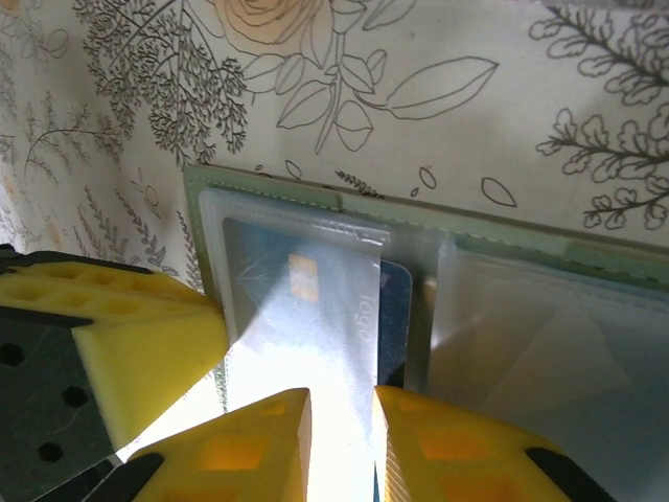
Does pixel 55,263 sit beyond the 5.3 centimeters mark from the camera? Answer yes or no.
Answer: yes
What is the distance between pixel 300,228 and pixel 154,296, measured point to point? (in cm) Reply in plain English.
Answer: Best guess: 5.4 centimeters.
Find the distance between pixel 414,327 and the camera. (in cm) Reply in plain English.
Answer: Estimated at 8.8 centimeters.
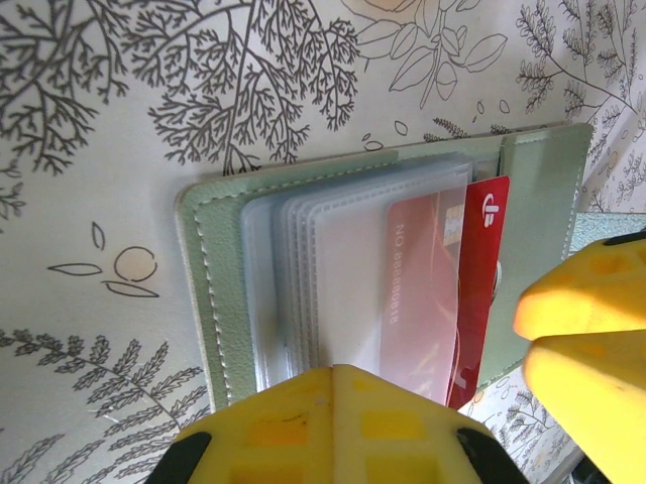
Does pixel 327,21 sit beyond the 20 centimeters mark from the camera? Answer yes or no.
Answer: no
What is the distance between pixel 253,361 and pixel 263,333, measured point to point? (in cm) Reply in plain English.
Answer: Best guess: 0.9 centimeters.
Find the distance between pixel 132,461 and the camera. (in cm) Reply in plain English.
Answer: Estimated at 8.6 centimeters.
